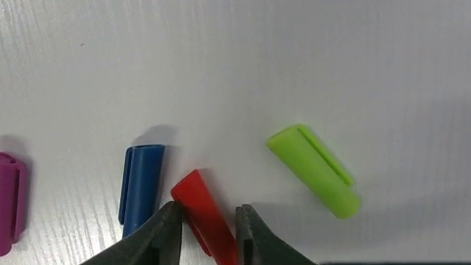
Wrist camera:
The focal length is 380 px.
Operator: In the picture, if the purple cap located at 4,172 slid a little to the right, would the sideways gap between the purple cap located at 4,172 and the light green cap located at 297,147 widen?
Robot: No
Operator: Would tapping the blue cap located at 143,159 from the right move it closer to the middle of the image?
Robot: No
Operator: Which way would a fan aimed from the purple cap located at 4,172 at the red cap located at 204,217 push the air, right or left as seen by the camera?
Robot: Right
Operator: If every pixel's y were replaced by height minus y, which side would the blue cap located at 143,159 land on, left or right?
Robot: Left
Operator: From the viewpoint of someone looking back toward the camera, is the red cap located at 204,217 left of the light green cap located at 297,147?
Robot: No
